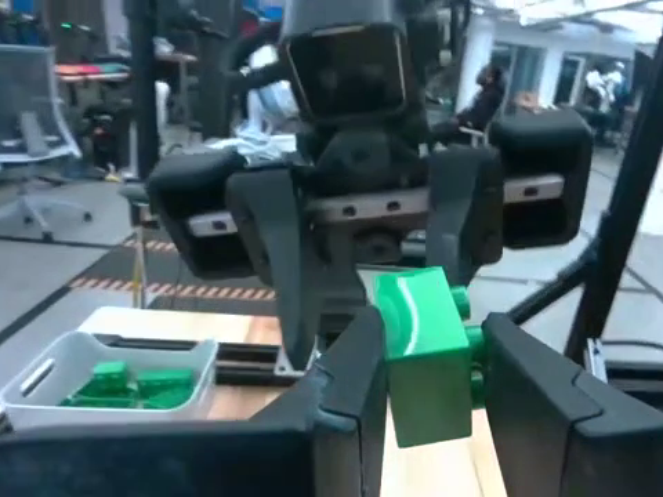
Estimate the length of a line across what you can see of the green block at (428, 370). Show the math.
Real span ≈ 4.2 cm
Endpoints: (413, 270), (440, 441)
Apparent span = √((440 − 413)² + (441 − 270)²) = 173 px
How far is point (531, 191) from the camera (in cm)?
19.2
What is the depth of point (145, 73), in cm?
89.6
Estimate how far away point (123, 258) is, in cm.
271.7
